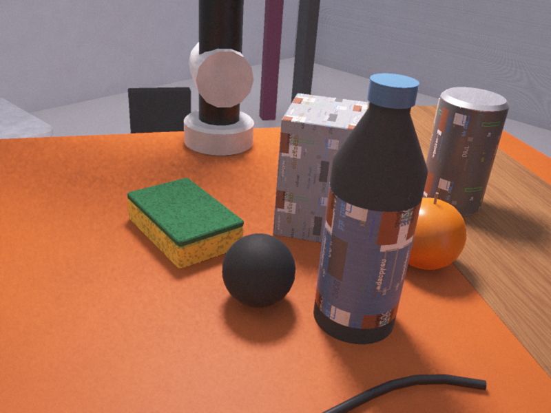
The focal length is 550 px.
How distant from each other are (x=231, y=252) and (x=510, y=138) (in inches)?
21.78

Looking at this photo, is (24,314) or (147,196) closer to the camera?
(24,314)

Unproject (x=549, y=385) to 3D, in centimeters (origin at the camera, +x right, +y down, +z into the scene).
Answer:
(18.7, 12.3, 37.6)

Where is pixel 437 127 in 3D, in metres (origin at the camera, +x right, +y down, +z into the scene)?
(0.163, -0.080, 0.555)

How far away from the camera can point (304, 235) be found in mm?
515

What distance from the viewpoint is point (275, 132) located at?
75.6cm

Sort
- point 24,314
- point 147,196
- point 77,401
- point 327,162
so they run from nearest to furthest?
point 77,401 < point 24,314 < point 327,162 < point 147,196

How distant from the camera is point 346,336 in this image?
1.305ft

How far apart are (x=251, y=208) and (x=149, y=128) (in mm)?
1520

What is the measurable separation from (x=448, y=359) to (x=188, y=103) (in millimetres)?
1726

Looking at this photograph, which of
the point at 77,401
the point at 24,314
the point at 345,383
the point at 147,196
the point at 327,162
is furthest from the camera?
the point at 147,196

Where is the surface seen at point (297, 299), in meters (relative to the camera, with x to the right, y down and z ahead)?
(0.018, 0.074, 0.440)

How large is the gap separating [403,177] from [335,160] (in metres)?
0.046

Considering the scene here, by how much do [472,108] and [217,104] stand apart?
11.19 inches

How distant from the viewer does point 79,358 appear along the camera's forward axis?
1.211 ft

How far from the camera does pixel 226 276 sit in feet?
1.334

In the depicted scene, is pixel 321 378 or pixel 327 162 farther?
pixel 327 162

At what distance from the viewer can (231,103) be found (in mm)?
646

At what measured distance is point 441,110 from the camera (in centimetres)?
54.5

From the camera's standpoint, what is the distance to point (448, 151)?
1.792ft

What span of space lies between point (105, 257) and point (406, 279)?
0.261m

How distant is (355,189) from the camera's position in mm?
345

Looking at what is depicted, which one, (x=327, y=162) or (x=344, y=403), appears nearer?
(x=344, y=403)
